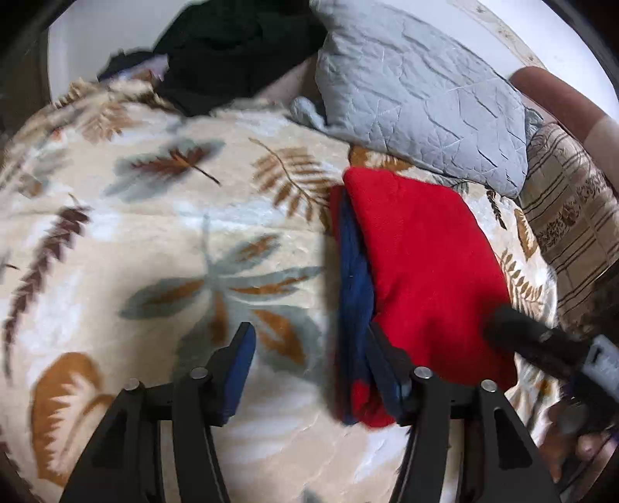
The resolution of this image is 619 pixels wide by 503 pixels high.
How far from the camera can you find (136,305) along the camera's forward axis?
0.471ft

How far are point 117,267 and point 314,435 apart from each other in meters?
0.202

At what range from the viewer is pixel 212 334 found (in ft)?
0.511

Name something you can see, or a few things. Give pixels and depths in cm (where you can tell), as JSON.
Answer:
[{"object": "leaf-print blanket", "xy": [174, 248], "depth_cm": 17.8}, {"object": "grey quilted pillow", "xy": [422, 93], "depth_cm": 28.7}, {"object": "striped cover", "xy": [573, 217]}, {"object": "folded red knit garment", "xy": [422, 271], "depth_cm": 17.3}]

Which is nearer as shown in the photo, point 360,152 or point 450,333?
point 450,333

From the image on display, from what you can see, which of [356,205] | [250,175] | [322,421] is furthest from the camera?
[250,175]

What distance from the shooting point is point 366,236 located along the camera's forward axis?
185mm

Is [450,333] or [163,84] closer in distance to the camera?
[450,333]

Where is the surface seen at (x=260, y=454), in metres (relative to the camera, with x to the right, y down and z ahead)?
(-0.031, 0.124, 0.117)

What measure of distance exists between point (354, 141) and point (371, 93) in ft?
0.278

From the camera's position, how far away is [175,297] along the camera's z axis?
0.520 feet

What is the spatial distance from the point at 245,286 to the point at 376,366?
0.123 meters

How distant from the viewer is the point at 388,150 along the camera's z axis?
0.335 m

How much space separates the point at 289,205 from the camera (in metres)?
0.244

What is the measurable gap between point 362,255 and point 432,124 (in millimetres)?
306

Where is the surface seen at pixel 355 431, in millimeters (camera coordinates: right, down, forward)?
(35, 121, 140)

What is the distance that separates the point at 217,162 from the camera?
24.9 cm

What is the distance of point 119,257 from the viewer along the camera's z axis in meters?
0.156
